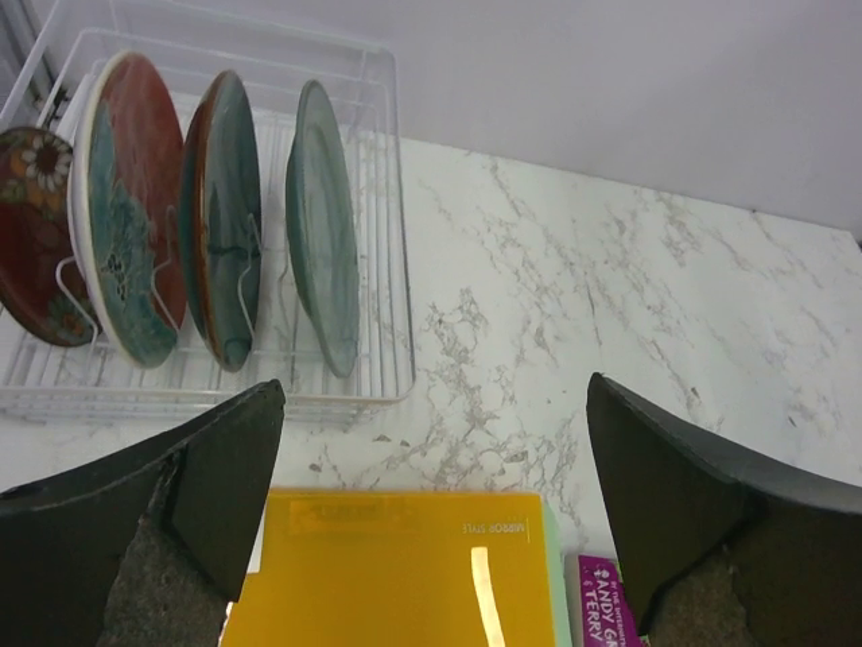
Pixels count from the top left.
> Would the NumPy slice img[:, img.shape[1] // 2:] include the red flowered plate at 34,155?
no
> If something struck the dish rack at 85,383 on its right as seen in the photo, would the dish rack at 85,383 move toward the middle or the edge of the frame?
the edge
